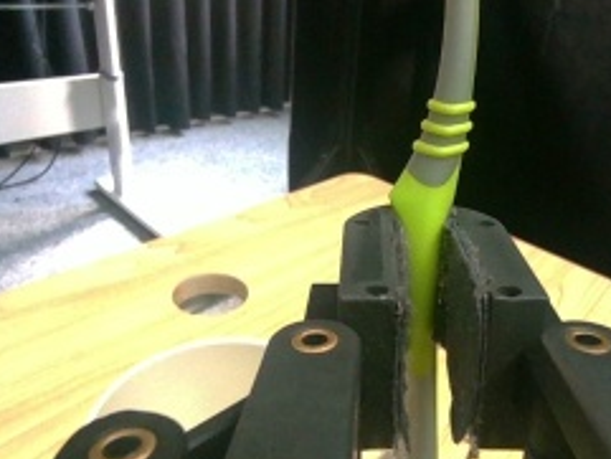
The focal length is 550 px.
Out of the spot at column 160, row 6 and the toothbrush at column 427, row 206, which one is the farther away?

spot at column 160, row 6

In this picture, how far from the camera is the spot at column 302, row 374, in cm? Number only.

6.6

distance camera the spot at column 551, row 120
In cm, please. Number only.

119.0

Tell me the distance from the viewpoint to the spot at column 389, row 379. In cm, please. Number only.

8.0

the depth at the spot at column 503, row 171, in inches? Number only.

51.8

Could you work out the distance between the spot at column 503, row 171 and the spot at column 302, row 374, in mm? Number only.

1350

